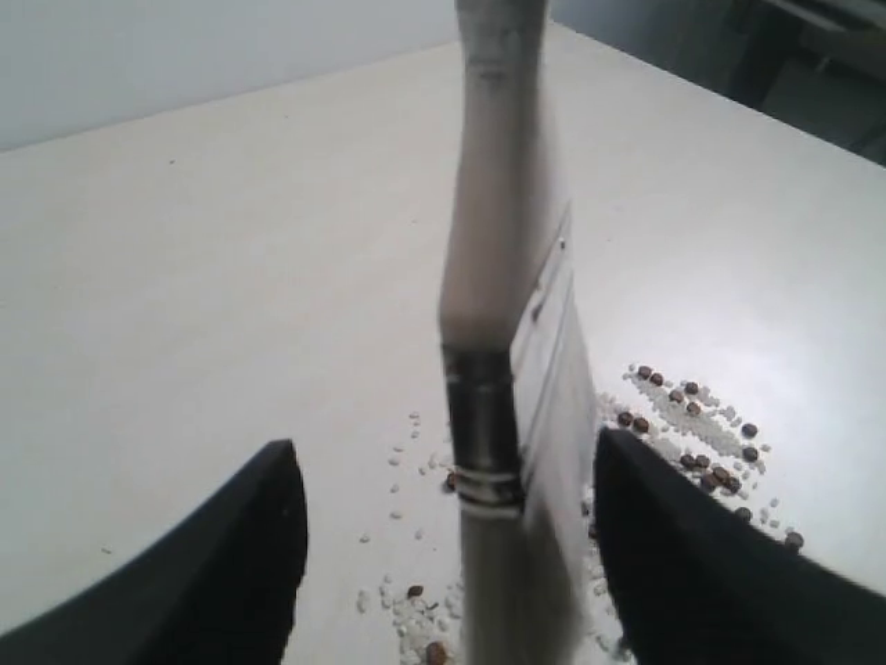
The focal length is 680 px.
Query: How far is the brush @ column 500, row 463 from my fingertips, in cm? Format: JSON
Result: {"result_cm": 2.5}
